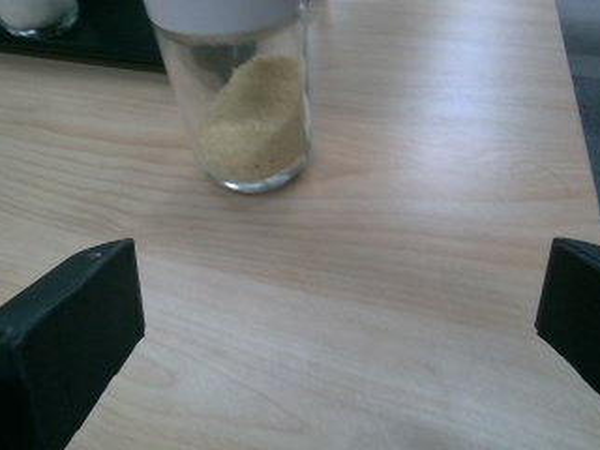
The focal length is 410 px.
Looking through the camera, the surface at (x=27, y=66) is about 12.3 in away.
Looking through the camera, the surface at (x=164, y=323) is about 6.3 in away.
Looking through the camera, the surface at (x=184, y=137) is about 9.4 in away.
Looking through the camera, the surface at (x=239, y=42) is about 5.6 in away.
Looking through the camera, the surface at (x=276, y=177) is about 7.7 in away.
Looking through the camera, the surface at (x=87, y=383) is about 2.8 in away.
